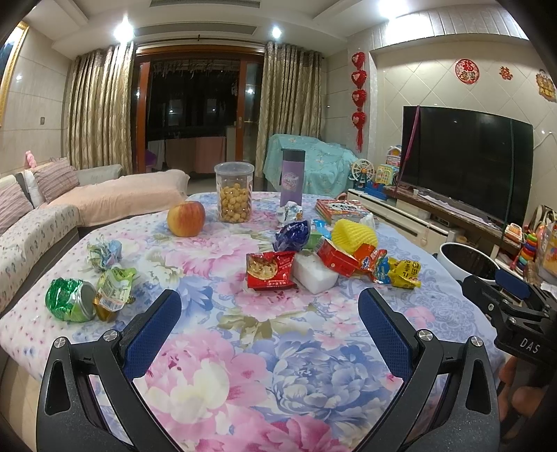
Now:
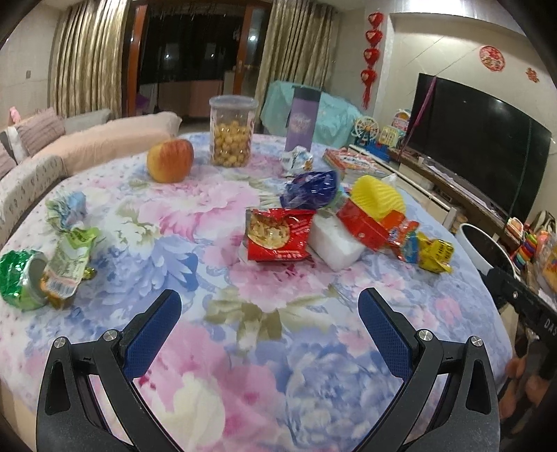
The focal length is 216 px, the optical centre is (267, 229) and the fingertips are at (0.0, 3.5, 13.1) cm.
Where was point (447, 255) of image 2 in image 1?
[414, 271]
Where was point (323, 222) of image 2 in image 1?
[304, 259]
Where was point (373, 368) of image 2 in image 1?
[342, 358]
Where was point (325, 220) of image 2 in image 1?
[306, 257]
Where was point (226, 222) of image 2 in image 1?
[233, 264]
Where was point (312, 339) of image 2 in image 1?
[294, 338]
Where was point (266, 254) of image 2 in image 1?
[260, 283]
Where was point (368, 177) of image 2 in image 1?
[342, 221]
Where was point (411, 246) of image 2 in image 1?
[383, 270]
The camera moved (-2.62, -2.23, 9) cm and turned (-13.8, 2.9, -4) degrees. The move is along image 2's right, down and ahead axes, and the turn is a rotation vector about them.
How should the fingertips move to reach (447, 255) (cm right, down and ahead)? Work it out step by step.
Same point in image 1: (414, 271)
Lens distortion: too large to triangulate
Depth by eye ≈ 21.8 cm
Right of the camera ≈ 24.8 cm
Down from the camera ≈ 3.6 cm
Offset = (right, down, depth) - fingertips = (24.8, 3.6, 21.8) - (0.0, 3.5, 13.1) = (24.8, 0.1, 8.7) cm
Between the fingers? no
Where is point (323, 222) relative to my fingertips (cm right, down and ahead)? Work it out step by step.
Same point in image 1: (304, 259)
Lens distortion: small
Without the rotation = (304, 259) rotated by (13.8, -2.9, 4) degrees = (292, 209)
Shift in x = 292 - 323 = -31 px
Pixels from centre = 292 - 267 = 25 px
Depth = (focal length × move right - pixels from centre × move ahead) / shift = (216 × (-2.62) - 25 × 9) / (-31) = (-565.92 - 225) / (-31) = -790.92 / (-31) = 25.5 cm
Right of the camera = (x - centre x) × depth / focal length = (323 - 267) × 25.5 / 216 = 6.6 cm
Down from the camera = (y - centre y) × depth / focal length = (222 - 229) × 25.5 / 216 = -0.8 cm
Offset = (right, down, depth) - fingertips = (6.6, -0.8, 25.5) - (0.0, 3.5, 13.1) = (6.6, -4.3, 12.4) cm
Between the fingers? no
